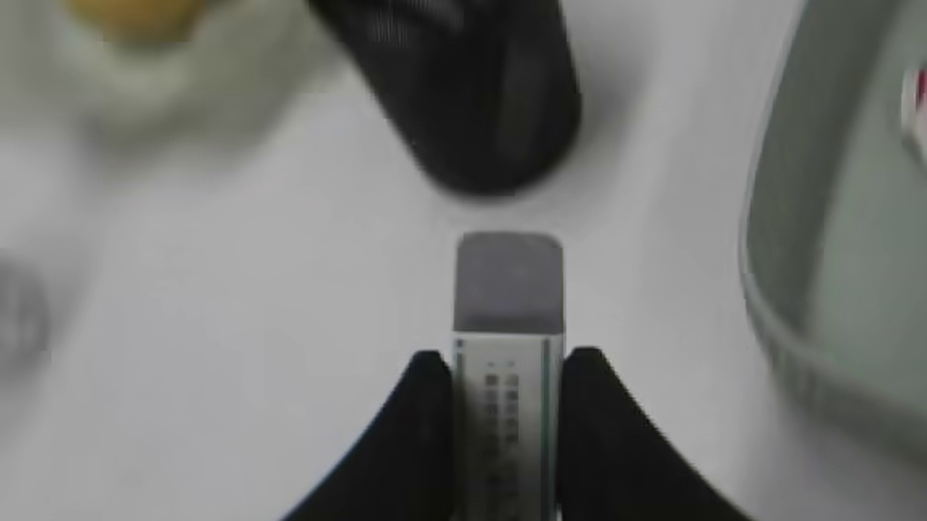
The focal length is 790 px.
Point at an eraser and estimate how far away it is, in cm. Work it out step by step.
Location: (509, 304)
Opposite edges: (460, 442), (556, 443)
Apparent size = sqrt((556 - 460)^2 + (443 - 442)^2) = 96 px
Actual size: about 1.3 cm
Depth = focal length * actual size / apparent size = 790 * 1.3 / 96 = 10.7 cm
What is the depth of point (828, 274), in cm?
28.1
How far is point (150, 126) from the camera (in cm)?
37.4
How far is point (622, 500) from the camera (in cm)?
7.8
